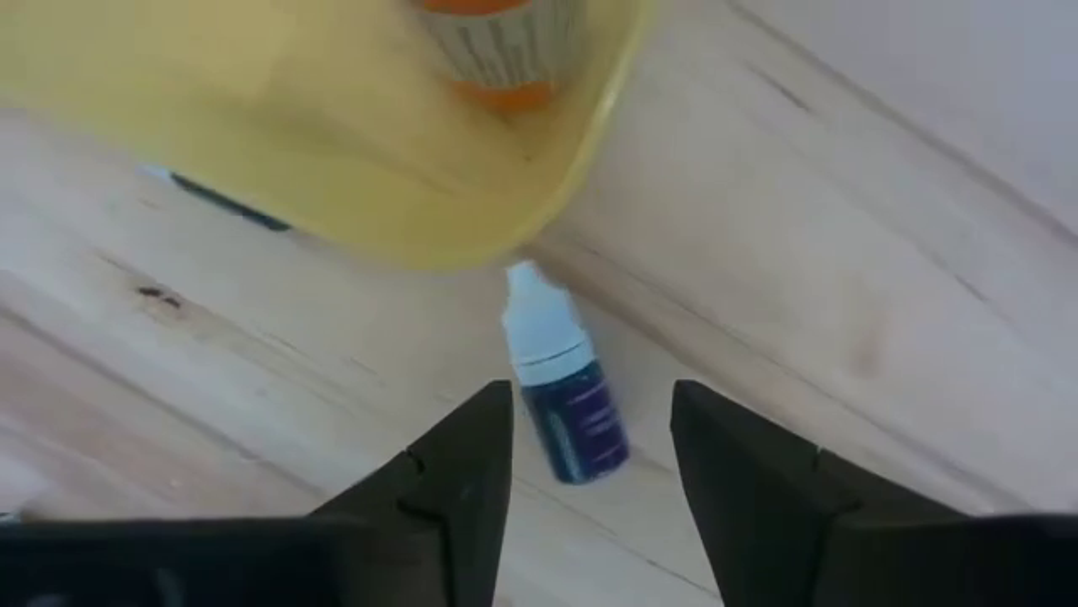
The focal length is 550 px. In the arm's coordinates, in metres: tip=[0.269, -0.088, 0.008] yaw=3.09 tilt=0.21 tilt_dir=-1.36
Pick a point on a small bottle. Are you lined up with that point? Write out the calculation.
Small bottle: at (560, 371)
Spot straight below the gripper: (591, 384)
Offset right in the image ≈ -0.007 m
Offset up in the image ≈ 0.004 m
Image right, in the arm's axes = (cos(yaw), sin(yaw)) = (cos(3.09), sin(3.09)) = (-0.999, 0.052)
Image up, in the arm's axes = (-sin(yaw), cos(yaw)) = (-0.052, -0.999)
Move = offset right × image right + offset up × image up = -0.007 × (-0.999, 0.052) + 0.004 × (-0.052, -0.999) = (0.007, -0.004) m
Goal = tip + move = (0.269, -0.088) + (0.007, -0.004) = (0.276, -0.092) m
Length of the move = √(0.007² + (-0.004)²) = 0.008 m
Lined up (within 0.02 m)? 0.008 < 0.02, so yes
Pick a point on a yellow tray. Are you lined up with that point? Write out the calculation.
Yellow tray: at (275, 95)
Spot straight below the gripper: (591, 384)
Offset right in the image ≈ -0.072 m
Offset up in the image ≈ 0.064 m
Image right, in the arm's axes = (cos(yaw), sin(yaw)) = (cos(3.09), sin(3.09)) = (-0.999, 0.052)
Image up, in the arm's axes = (-sin(yaw), cos(yaw)) = (-0.052, -0.999)
Move = offset right × image right + offset up × image up = -0.072 × (-0.999, 0.052) + 0.064 × (-0.052, -0.999) = (0.069, -0.068) m
Goal = tip + move = (0.269, -0.088) + (0.069, -0.068) = (0.338, -0.156) m
Length of the move = √(0.069² + (-0.068)²) = 0.097 m
Lined up (within 0.02 m)? 0.097 ≥ 0.02, so no
